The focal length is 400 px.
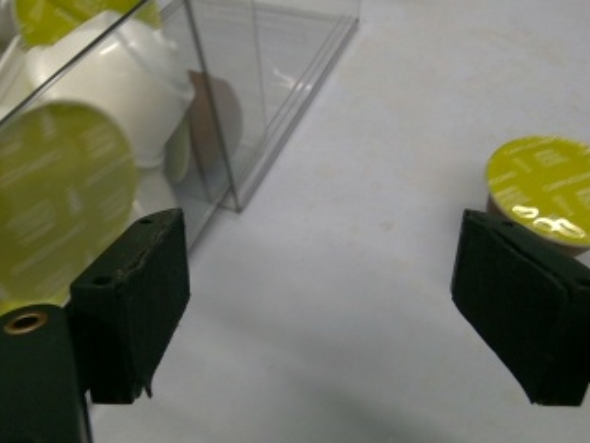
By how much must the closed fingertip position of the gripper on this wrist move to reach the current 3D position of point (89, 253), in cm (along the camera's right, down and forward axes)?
(-6.8, 0.3, 0.4)

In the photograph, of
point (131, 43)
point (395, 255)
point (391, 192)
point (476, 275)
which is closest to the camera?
point (476, 275)

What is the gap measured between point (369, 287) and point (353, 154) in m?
0.08

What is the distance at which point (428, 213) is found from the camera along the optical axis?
0.19 meters

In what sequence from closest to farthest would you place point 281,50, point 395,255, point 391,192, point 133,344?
point 133,344 < point 395,255 < point 391,192 < point 281,50

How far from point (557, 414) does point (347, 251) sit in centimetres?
9.5

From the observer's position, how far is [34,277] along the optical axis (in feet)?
0.33

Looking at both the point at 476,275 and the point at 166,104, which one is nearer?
the point at 476,275

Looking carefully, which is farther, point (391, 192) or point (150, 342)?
point (391, 192)

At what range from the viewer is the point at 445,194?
0.644 feet

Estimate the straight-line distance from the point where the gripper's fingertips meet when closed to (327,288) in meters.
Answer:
0.06

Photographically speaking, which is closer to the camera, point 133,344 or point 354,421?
point 133,344

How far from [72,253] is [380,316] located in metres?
0.11

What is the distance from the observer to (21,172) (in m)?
0.09

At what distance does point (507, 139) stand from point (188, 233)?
0.572 ft

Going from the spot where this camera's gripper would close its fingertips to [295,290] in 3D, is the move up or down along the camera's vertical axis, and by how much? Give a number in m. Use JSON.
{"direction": "down", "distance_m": 0.023}

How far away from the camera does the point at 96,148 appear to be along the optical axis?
0.11 metres

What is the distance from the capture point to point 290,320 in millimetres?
162

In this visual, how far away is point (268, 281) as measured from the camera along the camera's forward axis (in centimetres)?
17.2

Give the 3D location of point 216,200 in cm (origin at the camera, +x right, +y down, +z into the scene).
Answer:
(-3.9, -1.0, 19.7)

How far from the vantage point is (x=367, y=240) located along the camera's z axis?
0.598 feet

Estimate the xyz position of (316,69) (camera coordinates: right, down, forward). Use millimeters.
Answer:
(14, -99, 260)

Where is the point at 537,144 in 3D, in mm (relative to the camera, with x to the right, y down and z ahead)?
(96, -30, 159)

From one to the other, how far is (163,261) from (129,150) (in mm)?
50

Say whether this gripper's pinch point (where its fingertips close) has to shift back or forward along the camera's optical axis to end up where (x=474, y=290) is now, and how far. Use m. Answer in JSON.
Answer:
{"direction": "back", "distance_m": 0.021}

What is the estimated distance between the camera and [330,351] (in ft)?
0.50
